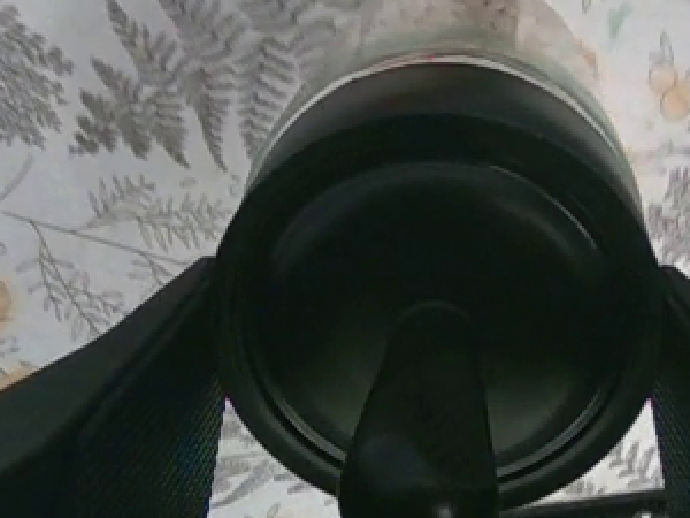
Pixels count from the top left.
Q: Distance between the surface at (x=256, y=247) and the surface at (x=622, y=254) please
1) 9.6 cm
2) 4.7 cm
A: 2
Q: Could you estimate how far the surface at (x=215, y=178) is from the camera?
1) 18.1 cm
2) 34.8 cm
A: 2
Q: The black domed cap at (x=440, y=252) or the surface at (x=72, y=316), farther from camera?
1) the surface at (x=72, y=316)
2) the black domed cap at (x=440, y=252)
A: 1
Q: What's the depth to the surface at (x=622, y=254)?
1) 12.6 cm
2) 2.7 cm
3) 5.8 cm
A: 1
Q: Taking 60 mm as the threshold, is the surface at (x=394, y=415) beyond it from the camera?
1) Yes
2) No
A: 1
